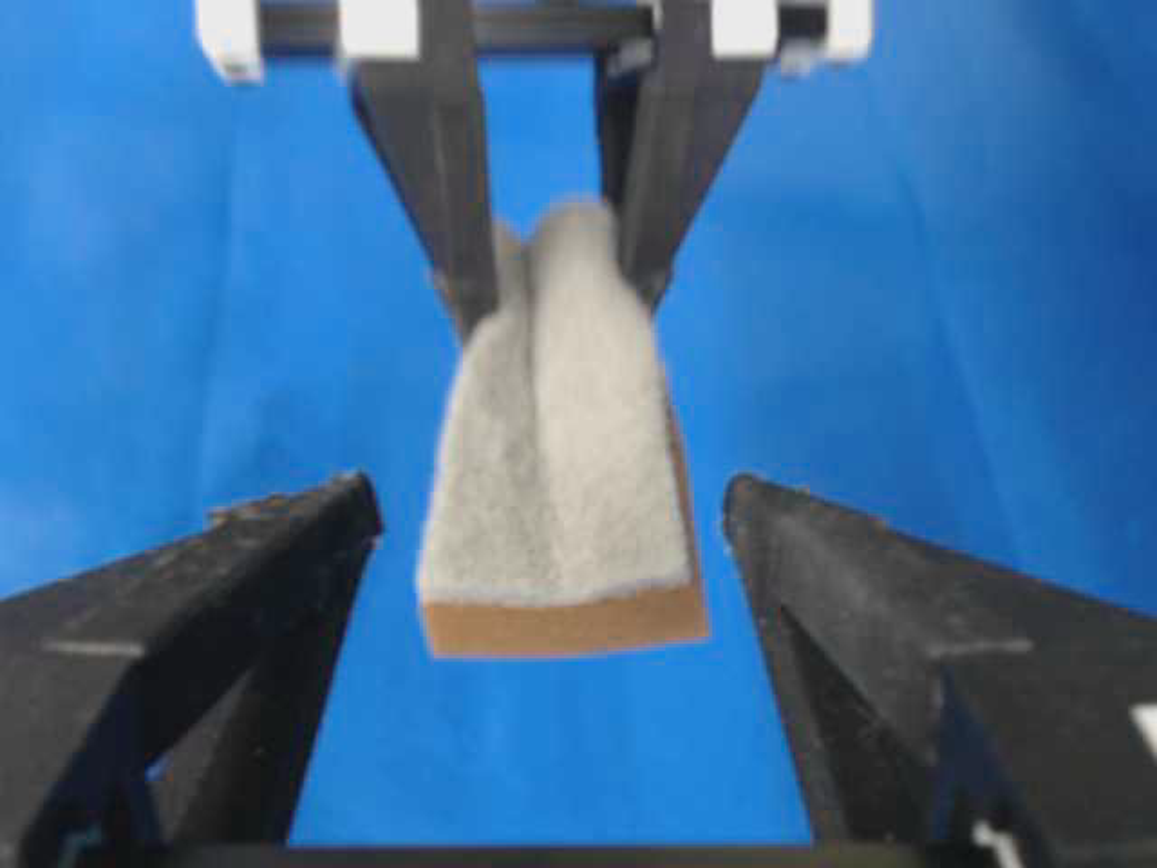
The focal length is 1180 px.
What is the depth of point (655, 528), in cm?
22.8
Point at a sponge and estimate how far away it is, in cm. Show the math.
Pixel: (561, 534)
Endpoints: (440, 448), (673, 415)
Span in pixels = √((673 − 440)² + (448 − 415)²) = 235 px
True span ≈ 4.9 cm
Depth = focal length × true span ÷ span in pixels = 1180 × 4.9 ÷ 235 = 24.6 cm
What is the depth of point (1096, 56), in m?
0.56
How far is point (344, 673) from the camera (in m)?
0.37
